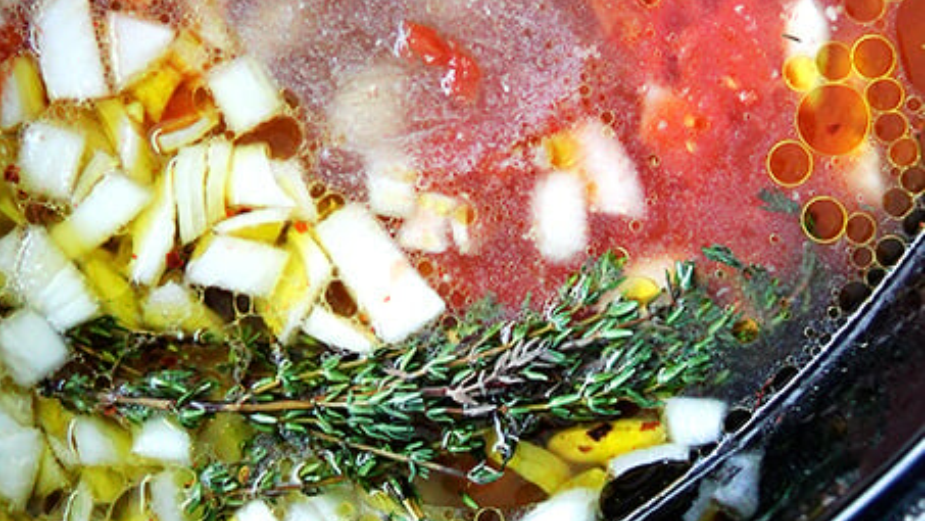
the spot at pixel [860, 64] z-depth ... 19 inches.
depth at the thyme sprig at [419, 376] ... 18 inches.
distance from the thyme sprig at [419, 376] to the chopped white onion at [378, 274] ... 1 inch.
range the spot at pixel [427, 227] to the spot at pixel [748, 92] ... 3 inches.
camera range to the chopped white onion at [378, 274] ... 19 inches.
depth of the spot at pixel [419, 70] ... 19 inches.
